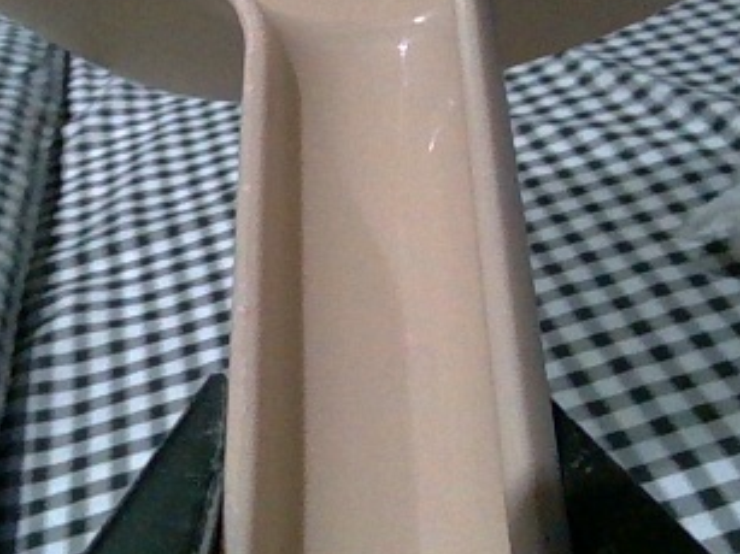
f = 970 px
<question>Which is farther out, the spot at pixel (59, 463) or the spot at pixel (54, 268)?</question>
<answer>In terms of distance to the camera, between the spot at pixel (59, 463) and the spot at pixel (54, 268) the larger belongs to the spot at pixel (54, 268).</answer>
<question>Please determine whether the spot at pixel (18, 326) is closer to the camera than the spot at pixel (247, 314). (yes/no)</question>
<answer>No.</answer>
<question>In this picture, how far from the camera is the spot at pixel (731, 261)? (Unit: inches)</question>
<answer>The distance between the lens and the spot at pixel (731, 261) is 20.6 inches.</answer>
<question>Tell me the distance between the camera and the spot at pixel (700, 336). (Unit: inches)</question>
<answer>The photo places the spot at pixel (700, 336) at a depth of 19.2 inches.</answer>
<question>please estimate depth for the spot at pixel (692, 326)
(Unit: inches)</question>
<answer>In this image, the depth of the spot at pixel (692, 326) is roughly 19.4 inches.</answer>
